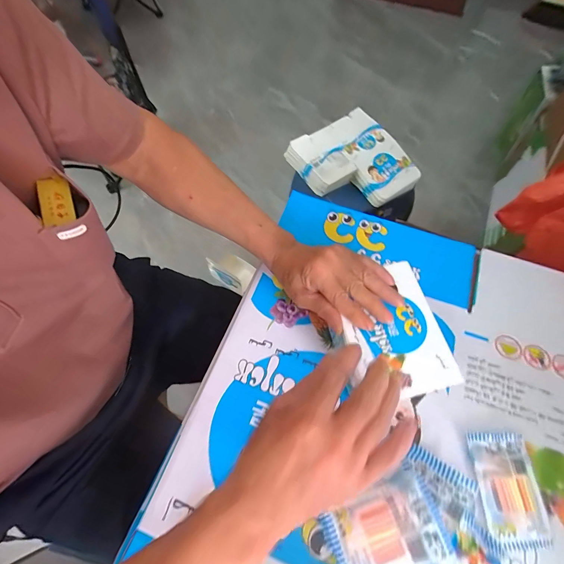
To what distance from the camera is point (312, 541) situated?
0.300 m

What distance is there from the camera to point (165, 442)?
1.466ft

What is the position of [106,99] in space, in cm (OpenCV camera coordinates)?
(-17.1, -17.8, 28.6)

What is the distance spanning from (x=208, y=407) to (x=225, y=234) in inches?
10.41

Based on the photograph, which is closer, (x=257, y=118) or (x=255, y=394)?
(x=255, y=394)

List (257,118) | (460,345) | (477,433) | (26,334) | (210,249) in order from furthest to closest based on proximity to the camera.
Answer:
(257,118) > (210,249) > (460,345) > (477,433) > (26,334)

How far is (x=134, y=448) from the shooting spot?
42.7 cm

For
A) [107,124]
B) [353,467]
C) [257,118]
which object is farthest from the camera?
[257,118]

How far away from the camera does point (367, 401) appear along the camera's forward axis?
0.216 meters

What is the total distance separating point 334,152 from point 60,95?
24.56 inches

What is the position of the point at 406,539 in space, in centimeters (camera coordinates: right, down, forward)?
(11.4, 23.5, 26.7)

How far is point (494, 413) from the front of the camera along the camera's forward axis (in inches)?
13.83

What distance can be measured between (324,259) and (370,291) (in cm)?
6.2

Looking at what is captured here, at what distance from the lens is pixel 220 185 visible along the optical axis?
375 millimetres

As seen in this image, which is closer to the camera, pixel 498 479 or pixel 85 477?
pixel 498 479

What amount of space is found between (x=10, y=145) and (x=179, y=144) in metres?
0.183

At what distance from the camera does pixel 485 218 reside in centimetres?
129.2

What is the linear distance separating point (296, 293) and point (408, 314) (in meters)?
0.126

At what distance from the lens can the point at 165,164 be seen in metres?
0.357

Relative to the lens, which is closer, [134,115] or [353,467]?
[353,467]

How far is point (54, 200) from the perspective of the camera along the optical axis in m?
0.237

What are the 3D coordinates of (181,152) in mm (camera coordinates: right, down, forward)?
(-123, -160, 361)

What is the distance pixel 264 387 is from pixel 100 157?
311 millimetres
